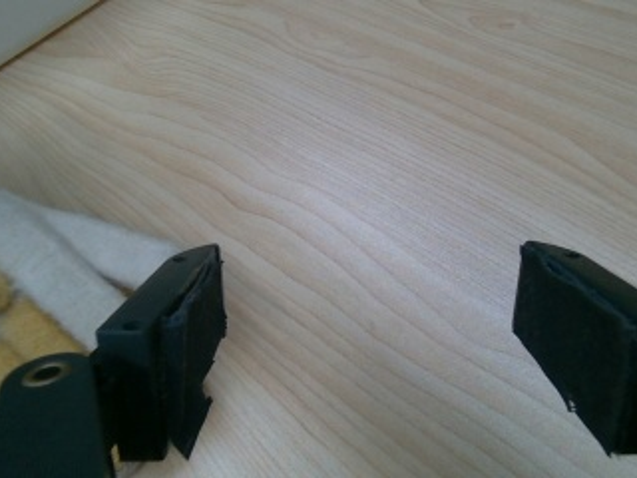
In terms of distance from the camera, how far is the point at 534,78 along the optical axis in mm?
232

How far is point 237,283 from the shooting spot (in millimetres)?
204

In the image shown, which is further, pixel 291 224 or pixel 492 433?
pixel 291 224

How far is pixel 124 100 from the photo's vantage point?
29.5 centimetres

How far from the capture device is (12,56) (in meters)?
0.351

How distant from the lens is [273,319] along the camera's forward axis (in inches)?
7.53

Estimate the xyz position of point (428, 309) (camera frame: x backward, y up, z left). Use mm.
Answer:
(-180, -30, -46)

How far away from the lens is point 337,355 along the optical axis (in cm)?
17.8

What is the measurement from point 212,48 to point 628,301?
12.02 inches

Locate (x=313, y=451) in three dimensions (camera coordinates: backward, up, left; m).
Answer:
(-0.161, -0.079, 0.002)

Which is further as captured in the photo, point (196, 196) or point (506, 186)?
point (196, 196)

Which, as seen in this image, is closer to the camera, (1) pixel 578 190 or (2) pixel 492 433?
(2) pixel 492 433

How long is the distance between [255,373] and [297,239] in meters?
0.065

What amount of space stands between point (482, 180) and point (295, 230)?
94mm

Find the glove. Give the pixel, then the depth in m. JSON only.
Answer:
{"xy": [20, 261], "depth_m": 0.188}

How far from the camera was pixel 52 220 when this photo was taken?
0.685 ft

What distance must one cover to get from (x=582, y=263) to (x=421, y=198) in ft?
0.429

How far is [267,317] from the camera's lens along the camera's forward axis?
0.631 feet
